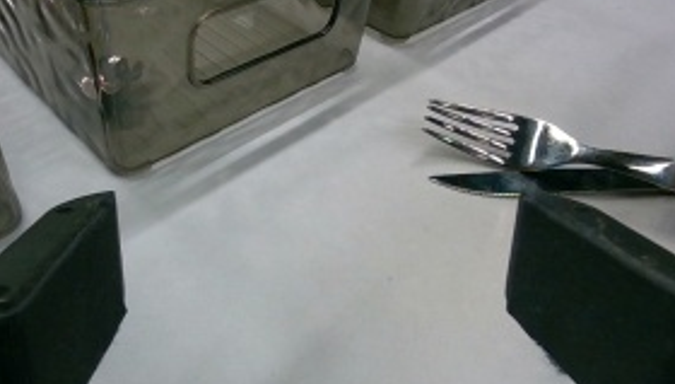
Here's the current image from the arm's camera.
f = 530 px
Need depth of the fork near <538, 143> from the camera. Give it in mm. Roughly is fine. Just the number.
253
Okay, how far behind pixel <266, 365> does pixel <430, 307> sit (mm)? Roughly is fine. Just the number.
27
Pixel <22, 165> — depth (mm)? Roughly is fine. Just the number.
197
From the fork near <538, 143>, how far is pixel <618, 182> (mm)? Roughly is fine. Just the number.
37
What is the depth value of pixel <206, 264> (mm)? Roughly is fine. Just the number.
182
At what distance from the camera does pixel <128, 201> appear (mm)? Roughly is fine. Just the number.
195
